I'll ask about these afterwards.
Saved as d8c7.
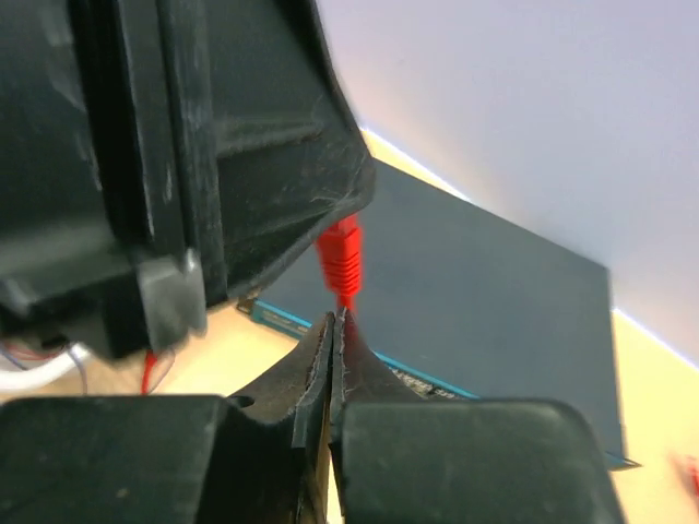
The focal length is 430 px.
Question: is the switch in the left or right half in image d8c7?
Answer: Right.

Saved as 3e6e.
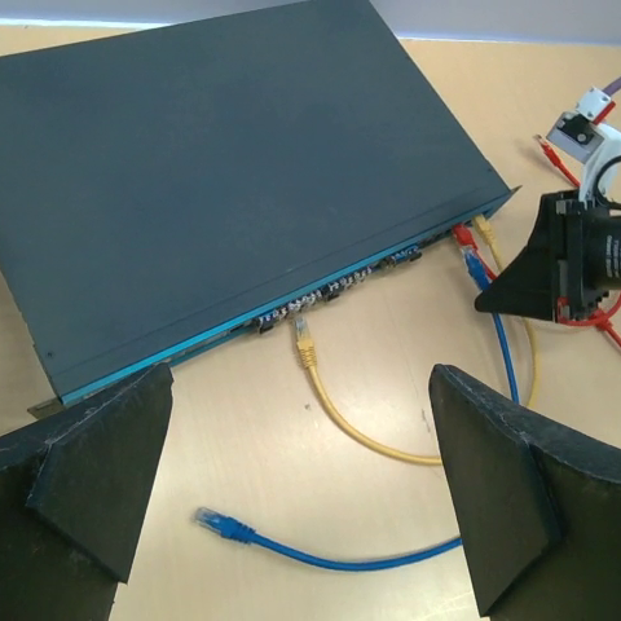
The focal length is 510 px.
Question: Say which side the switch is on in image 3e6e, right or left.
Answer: Left.

